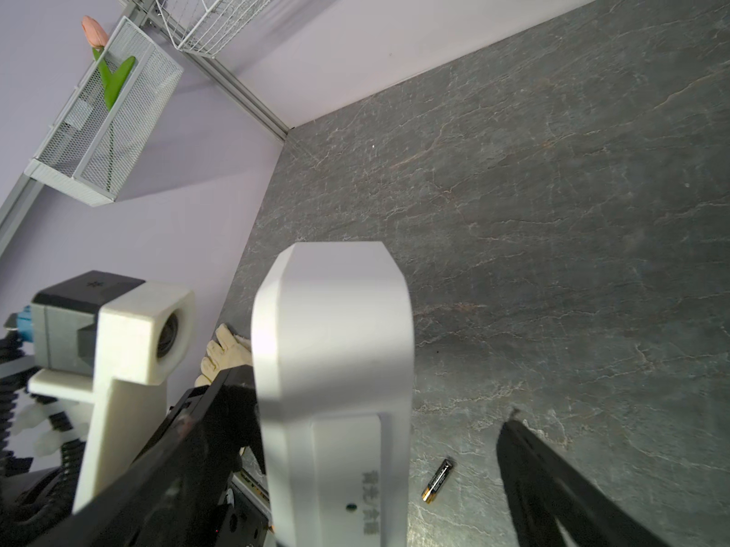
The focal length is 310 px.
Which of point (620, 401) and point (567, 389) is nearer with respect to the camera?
point (620, 401)

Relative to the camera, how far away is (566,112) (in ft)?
1.261

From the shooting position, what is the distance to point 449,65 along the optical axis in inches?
21.11

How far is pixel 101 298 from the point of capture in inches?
3.91

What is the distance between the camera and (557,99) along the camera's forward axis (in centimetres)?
39.7

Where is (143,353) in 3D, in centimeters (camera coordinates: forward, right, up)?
(9.4, -7.1, -2.3)

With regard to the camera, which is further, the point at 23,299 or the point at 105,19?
the point at 105,19

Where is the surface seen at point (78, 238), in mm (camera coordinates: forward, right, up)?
(537, -533, 61)

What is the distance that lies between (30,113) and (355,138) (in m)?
0.570

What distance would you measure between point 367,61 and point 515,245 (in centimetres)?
45.7

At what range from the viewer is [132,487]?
6.5 cm

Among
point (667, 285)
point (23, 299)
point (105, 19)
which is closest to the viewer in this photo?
point (667, 285)

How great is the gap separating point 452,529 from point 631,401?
191 mm

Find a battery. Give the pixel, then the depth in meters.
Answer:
(437, 479), 0.324 meters

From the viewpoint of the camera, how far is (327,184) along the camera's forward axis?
2.060ft

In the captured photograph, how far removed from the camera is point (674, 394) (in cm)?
25.4

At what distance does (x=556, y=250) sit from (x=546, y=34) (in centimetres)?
31.6

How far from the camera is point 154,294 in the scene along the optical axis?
112 millimetres
